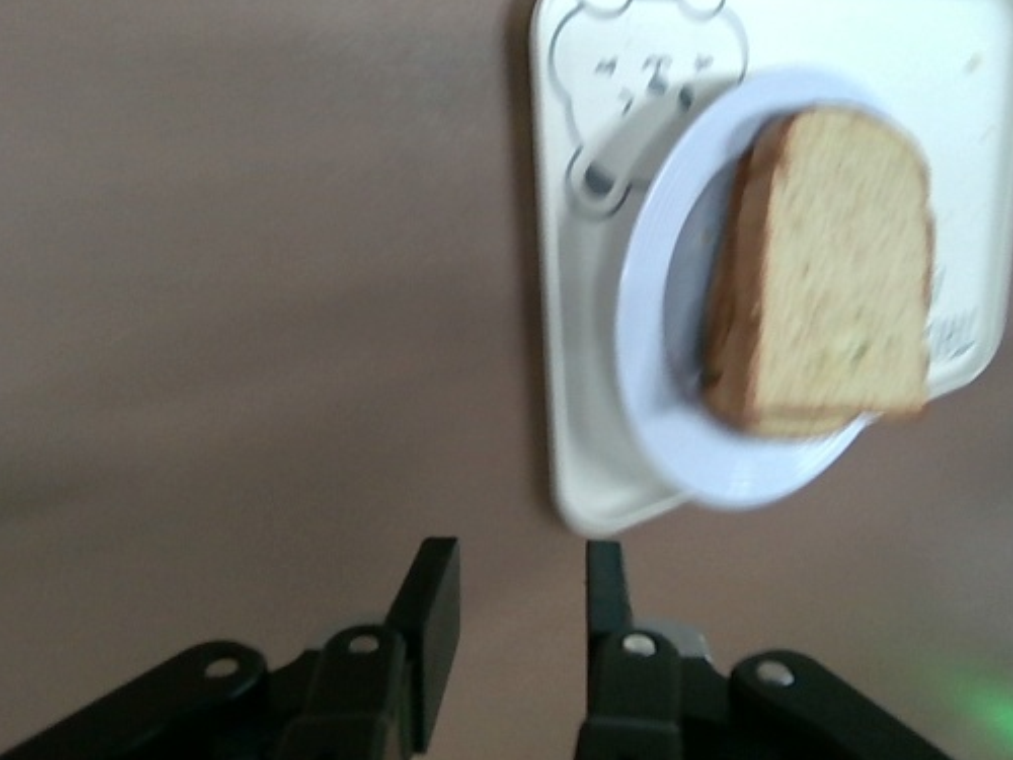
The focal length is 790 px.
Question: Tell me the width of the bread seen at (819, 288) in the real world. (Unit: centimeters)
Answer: 10.6 cm.

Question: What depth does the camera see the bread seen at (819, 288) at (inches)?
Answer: 13.9 in.

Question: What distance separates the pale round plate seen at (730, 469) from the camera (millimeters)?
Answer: 404 mm.

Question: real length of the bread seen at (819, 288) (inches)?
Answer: 5.9 in.

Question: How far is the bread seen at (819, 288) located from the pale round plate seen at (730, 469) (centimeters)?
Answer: 10.8 cm.

